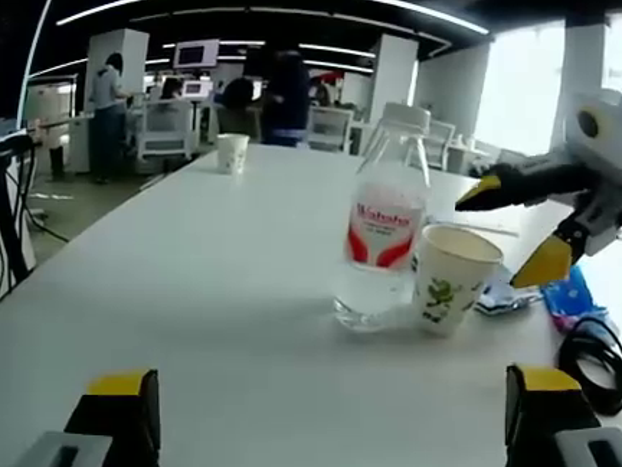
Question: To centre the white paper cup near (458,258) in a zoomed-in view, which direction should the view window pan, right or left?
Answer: Right

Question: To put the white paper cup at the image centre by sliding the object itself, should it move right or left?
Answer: Left

